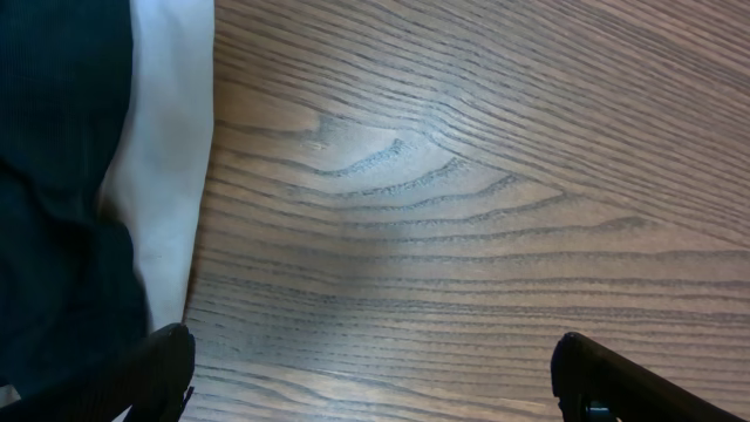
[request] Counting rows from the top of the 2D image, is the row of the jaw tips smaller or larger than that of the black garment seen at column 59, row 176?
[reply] larger
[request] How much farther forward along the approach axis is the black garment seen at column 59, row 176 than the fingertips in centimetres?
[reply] 4.6
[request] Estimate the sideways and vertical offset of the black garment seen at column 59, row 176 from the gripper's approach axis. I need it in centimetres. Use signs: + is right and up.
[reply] (-10.4, 2.8)
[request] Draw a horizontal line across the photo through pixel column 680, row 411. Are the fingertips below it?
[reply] no
